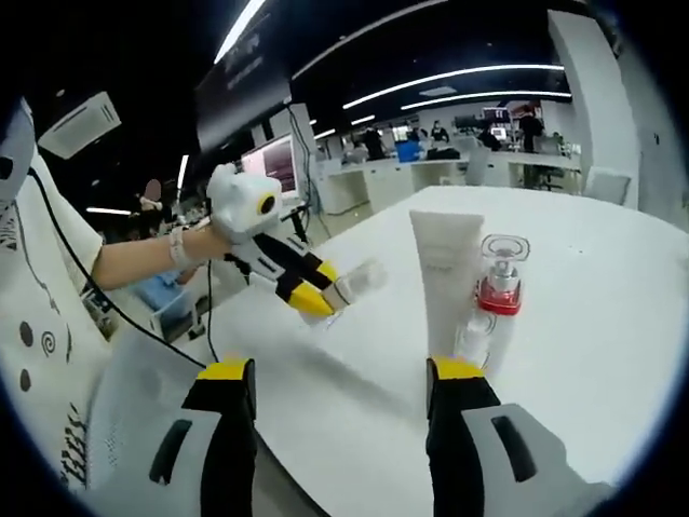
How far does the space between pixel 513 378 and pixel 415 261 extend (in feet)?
1.074

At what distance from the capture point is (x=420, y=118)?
4.524 m

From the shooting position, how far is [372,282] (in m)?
0.217

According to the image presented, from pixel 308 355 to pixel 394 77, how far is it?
17.429 feet

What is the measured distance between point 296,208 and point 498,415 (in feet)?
2.322

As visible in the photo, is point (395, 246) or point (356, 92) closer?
point (395, 246)

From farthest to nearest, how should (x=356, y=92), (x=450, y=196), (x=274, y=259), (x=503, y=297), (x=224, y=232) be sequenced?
(x=356, y=92) → (x=450, y=196) → (x=274, y=259) → (x=224, y=232) → (x=503, y=297)

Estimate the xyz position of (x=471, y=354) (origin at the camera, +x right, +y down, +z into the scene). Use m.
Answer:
(0.095, 0.072, 0.142)

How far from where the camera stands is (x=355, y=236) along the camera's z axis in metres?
0.707

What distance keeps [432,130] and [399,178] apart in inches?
123.29

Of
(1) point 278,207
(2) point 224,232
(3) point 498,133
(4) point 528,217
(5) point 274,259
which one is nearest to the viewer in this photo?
(2) point 224,232

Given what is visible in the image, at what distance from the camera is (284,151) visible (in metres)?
0.683

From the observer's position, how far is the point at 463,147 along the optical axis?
2.702 metres

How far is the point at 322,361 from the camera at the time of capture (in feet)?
0.989

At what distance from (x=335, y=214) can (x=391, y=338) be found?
371.5cm

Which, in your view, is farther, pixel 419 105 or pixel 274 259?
pixel 419 105

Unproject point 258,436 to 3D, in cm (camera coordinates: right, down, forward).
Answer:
(-10.3, 21.6, 20.0)

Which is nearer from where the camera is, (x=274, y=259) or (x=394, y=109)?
(x=274, y=259)

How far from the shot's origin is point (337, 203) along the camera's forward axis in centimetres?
381.1

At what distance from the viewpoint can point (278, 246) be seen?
28.0 centimetres

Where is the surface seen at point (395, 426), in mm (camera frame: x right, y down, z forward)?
(54, 175, 186)

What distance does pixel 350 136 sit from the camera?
483.9 centimetres

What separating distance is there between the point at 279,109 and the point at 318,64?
354.5 centimetres
